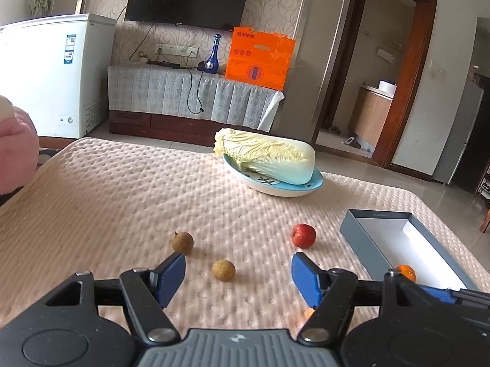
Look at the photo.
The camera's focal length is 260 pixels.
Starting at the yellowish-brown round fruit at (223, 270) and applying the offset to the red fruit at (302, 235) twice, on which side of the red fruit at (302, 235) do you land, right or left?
right

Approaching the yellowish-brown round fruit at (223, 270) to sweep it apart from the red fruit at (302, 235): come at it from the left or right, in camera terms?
right

